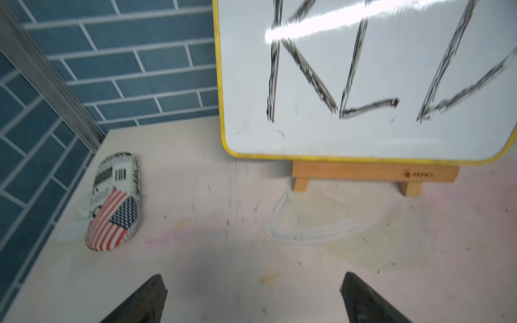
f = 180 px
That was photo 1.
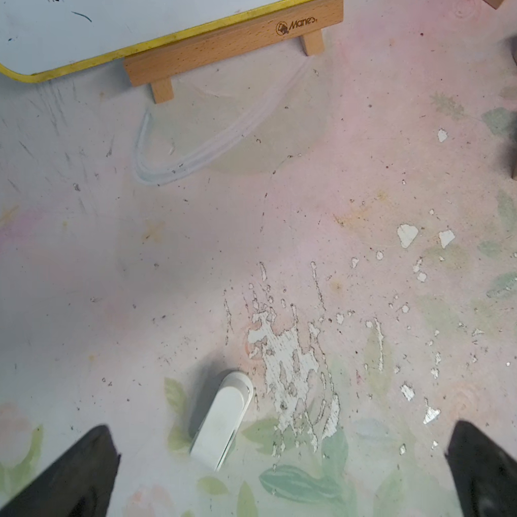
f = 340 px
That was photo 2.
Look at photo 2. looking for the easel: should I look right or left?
left

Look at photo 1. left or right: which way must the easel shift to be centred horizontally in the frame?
left

